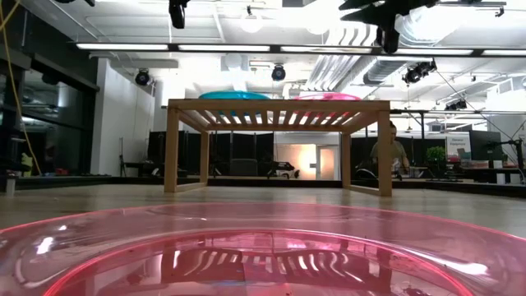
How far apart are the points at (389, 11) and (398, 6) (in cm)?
2.1
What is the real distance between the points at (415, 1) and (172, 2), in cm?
39.4
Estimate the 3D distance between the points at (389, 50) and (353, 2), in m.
0.112
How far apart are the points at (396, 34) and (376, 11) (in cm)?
5.5
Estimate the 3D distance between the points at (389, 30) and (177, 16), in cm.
37.5
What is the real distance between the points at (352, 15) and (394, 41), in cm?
8.9
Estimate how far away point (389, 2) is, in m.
0.446
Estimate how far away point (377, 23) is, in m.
0.448
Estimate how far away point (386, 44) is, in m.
0.501
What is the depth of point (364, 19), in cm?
44.7
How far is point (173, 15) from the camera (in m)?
0.461
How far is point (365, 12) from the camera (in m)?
0.451
